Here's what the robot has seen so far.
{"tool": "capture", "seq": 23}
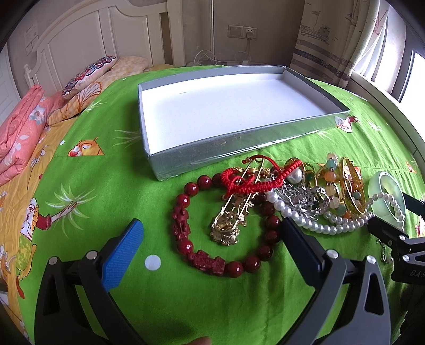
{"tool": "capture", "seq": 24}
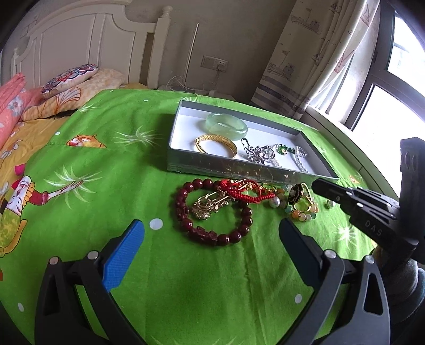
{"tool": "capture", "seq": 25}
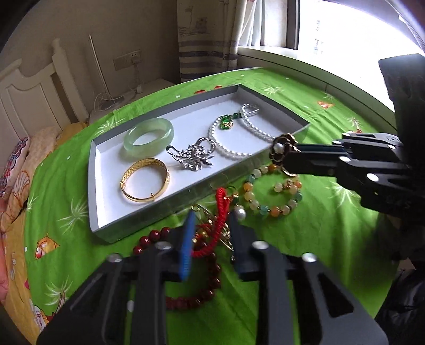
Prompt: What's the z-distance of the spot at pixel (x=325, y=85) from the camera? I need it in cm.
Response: 34.9 cm.

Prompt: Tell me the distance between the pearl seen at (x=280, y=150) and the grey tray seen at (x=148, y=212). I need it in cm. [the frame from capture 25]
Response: 12.5 cm.

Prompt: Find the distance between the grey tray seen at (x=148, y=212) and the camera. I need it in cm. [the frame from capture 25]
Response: 13.4 cm.

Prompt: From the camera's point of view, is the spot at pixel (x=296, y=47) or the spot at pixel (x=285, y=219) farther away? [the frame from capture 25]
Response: The spot at pixel (x=296, y=47).

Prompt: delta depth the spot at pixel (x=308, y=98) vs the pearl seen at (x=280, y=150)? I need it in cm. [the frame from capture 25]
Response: 18.6 cm.

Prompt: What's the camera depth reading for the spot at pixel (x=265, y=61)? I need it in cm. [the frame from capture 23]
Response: 81.3 cm.

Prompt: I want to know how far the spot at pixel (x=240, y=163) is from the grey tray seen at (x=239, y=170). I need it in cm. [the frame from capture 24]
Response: 1.0 cm.

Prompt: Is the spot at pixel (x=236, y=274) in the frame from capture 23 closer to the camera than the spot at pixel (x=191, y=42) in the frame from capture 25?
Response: Yes.

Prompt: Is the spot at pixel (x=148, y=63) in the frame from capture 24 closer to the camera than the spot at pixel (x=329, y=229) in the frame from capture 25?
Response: No.

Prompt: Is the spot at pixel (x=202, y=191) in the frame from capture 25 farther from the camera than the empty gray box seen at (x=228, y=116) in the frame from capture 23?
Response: No.

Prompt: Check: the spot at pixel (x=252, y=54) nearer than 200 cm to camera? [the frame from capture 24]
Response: Yes.

